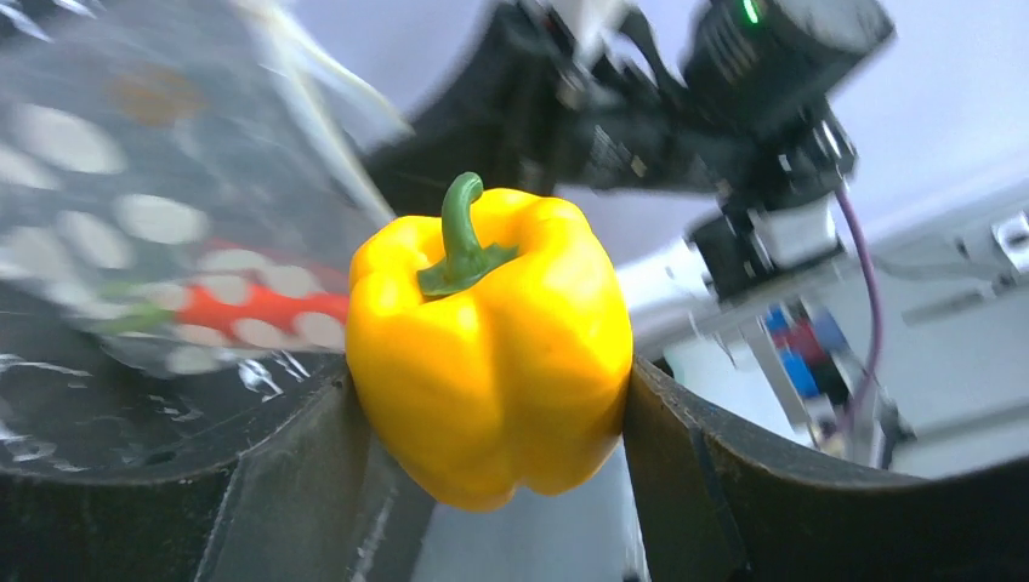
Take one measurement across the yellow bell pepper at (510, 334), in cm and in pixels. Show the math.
True size ≈ 6.2 cm
Endpoints: (356, 386), (623, 297)
Size in pixels = √((623 − 356)² + (386 − 297)²) = 281 px
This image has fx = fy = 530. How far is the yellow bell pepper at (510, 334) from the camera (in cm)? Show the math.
Depth = focal length × true size ÷ size in pixels = 530 × 6.2 ÷ 281 = 11.7 cm
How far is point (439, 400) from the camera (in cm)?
11.0
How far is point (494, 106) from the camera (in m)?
0.226
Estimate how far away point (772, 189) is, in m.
0.289
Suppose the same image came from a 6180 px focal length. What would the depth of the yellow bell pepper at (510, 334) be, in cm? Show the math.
Depth = focal length × true size ÷ size in pixels = 6180 × 6.2 ÷ 281 = 136.4 cm
